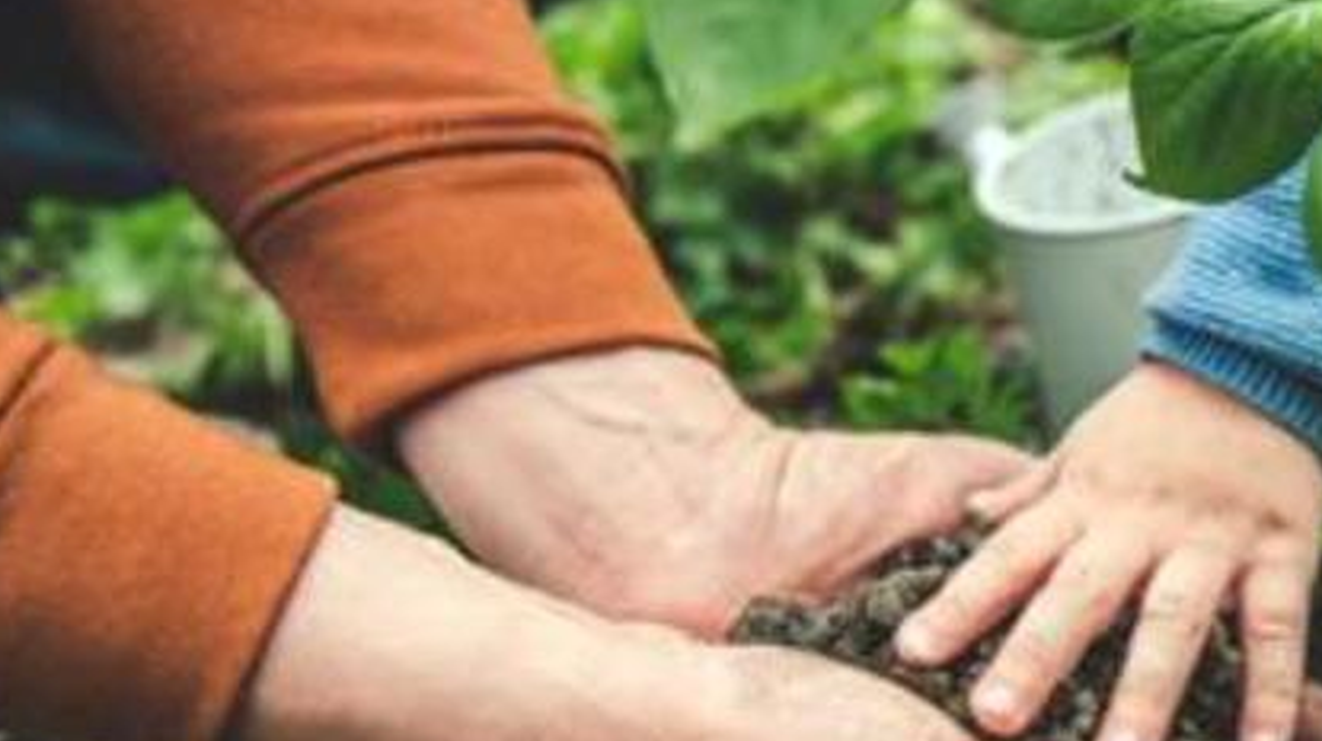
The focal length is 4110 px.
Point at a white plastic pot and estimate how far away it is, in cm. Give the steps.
Pixel: (1077, 244)
Opposite edges: (1064, 110), (1093, 400)
Size in the image = sqrt((1093 - 1064)^2 + (400 - 110)^2) = 291 px
True size ≈ 8.1 cm
Distance from the camera = focal length * true size / size in the image = 4110 * 8.1 / 291 = 114.4 cm
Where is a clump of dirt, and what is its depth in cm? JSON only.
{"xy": [1071, 713], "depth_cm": 89.8}
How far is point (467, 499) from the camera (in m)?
0.959
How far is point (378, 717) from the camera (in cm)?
84.9
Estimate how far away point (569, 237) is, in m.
0.967
